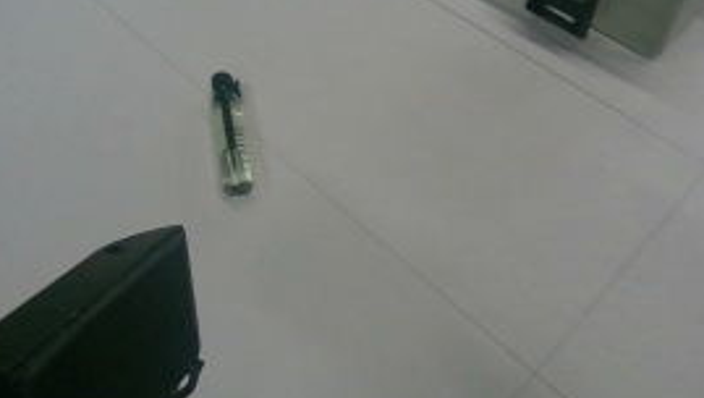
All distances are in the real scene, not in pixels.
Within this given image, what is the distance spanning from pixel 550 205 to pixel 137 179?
0.144m

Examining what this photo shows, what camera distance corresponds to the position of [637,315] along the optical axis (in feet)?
0.516

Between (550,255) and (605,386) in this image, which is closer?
(605,386)

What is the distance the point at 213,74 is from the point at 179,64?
26 millimetres

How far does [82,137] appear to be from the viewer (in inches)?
8.90

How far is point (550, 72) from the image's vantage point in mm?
206

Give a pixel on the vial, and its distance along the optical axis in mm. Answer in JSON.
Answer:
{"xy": [231, 132], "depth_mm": 209}

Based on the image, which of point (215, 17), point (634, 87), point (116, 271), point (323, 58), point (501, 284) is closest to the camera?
point (116, 271)

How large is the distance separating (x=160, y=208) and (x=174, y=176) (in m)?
0.013

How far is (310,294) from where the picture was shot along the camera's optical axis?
7.04 inches

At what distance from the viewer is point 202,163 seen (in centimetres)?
21.1

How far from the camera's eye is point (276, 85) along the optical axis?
0.225 m

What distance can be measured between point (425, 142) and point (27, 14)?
188mm

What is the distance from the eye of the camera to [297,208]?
0.641 feet

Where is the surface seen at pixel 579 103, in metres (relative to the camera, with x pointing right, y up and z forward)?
(0.082, 0.034, 0.198)

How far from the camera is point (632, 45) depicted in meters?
0.201

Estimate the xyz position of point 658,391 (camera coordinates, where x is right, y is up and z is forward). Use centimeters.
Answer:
(8.5, -5.3, 14.6)

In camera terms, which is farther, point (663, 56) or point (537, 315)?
point (663, 56)
